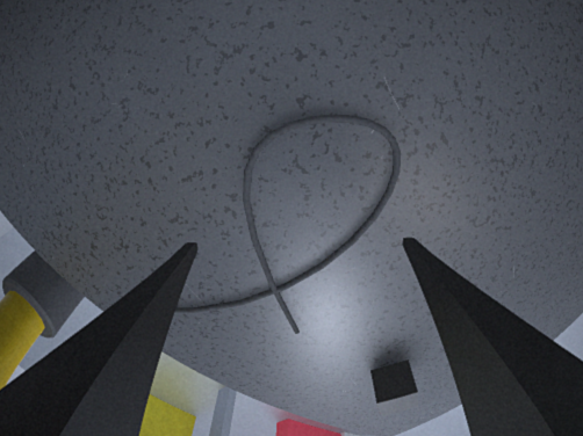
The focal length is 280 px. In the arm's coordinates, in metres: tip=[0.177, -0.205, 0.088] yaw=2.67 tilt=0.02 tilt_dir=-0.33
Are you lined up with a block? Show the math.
Block: at (395, 387)
Spot straight below the gripper: (300, 205)
Error right in the picture ≈ 0.081 m
Error up in the picture ≈ -0.165 m
Picture right, in the arm's axes = (cos(yaw), sin(yaw)) = (cos(2.67), sin(2.67)) = (-0.891, 0.454)
Picture up, in the arm's axes = (-sin(yaw), cos(yaw)) = (-0.454, -0.891)
Move = error right · picture right + error up · picture up = 0.081 · (-0.891, 0.454) + (-0.165) · (-0.454, -0.891) = (0.003, 0.184) m
New position = tip + move = (0.177, -0.205) + (0.003, 0.184) = (0.180, -0.021) m
Distance to move = √(0.003² + 0.184²) = 0.184 m
Lined up (within 0.02 m)? 0.184 ≥ 0.02, so no
